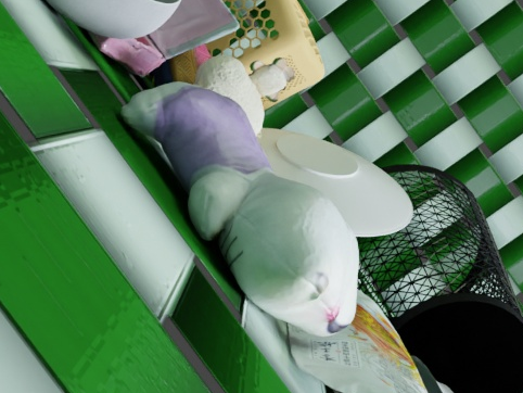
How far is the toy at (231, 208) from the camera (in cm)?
71.5
